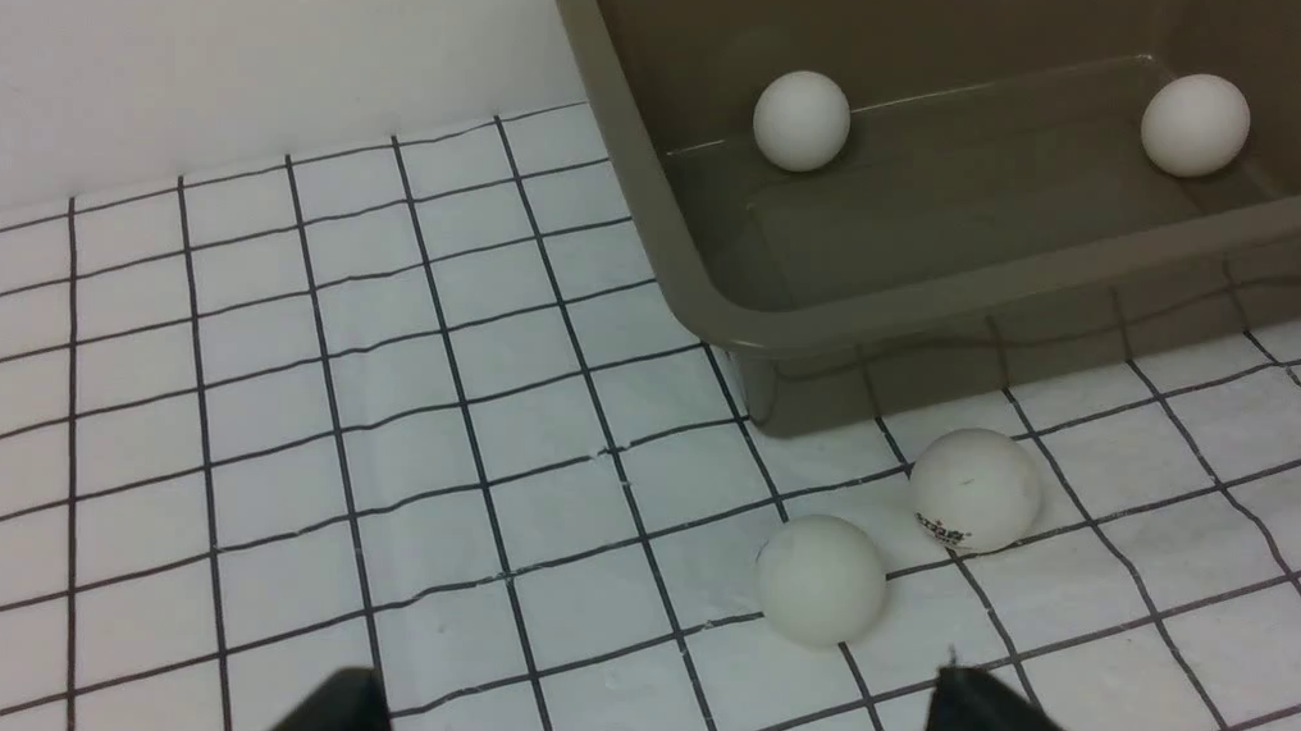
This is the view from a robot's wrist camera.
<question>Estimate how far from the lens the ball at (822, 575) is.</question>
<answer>347 millimetres</answer>
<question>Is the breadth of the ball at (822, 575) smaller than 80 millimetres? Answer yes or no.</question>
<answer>Yes</answer>
